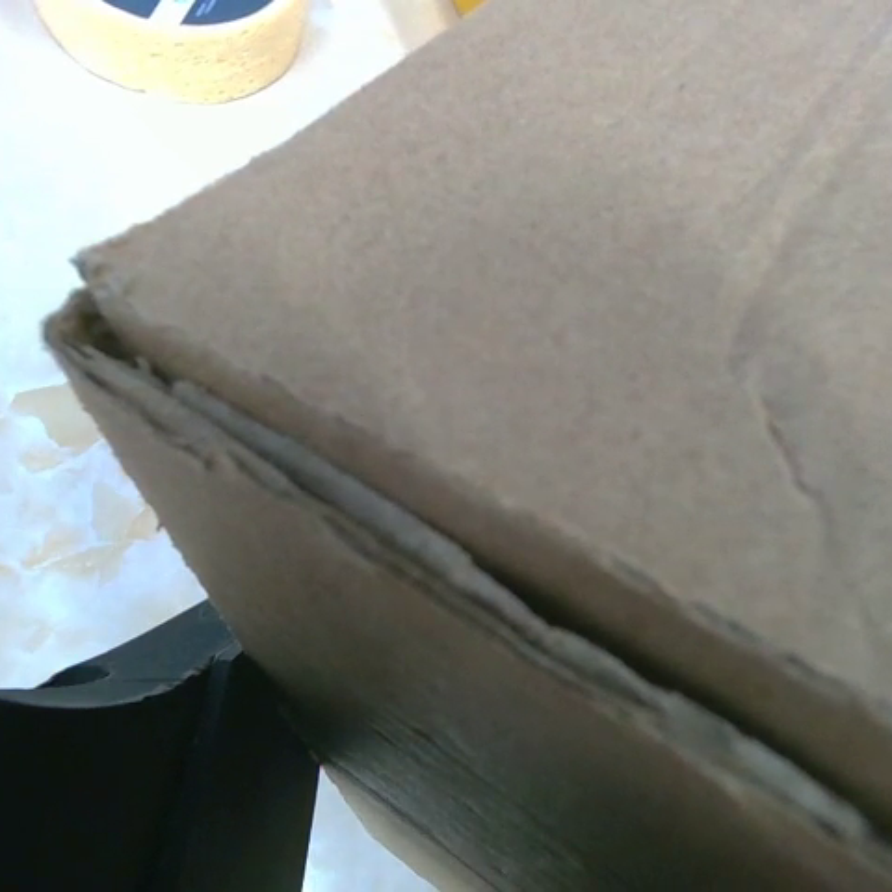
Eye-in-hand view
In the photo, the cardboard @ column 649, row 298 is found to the right of the gripper.
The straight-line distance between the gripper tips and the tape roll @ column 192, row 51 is 237 millimetres.
